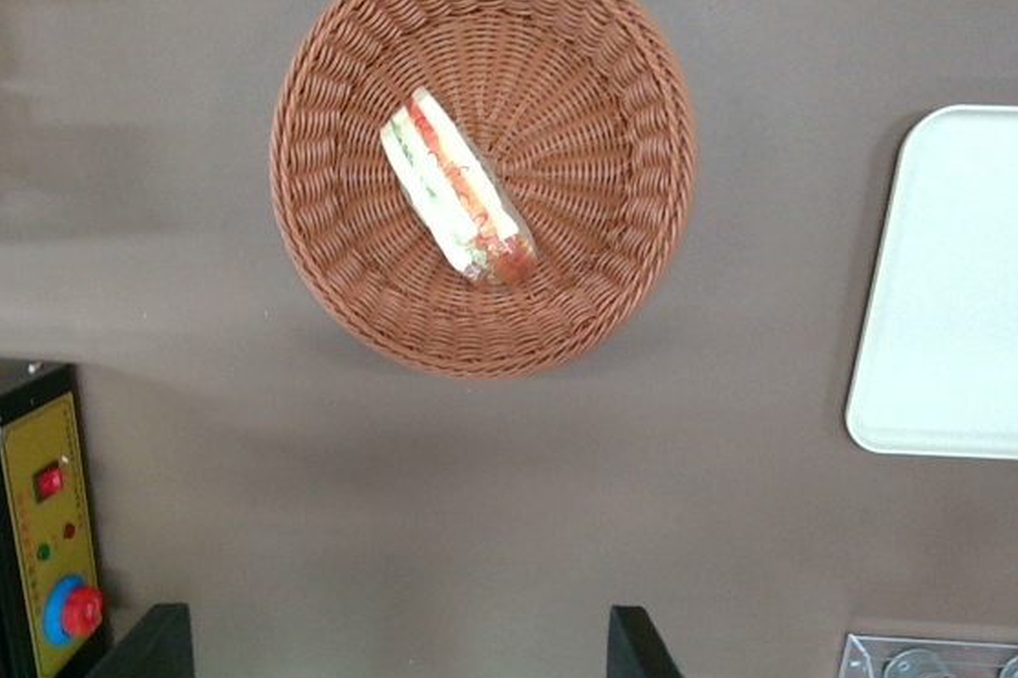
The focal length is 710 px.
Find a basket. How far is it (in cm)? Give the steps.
Pixel: (552, 70)
Edges: (271, 158), (693, 158)
Size in pixels = 693 - 271 = 422 px
Real size ≈ 29.0 cm
Distance from the camera = focal length × real size / size in pixels = 710 × 29.0 / 422 = 48.8 cm
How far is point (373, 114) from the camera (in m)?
0.52
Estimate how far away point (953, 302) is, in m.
0.54
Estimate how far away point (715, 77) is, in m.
0.51
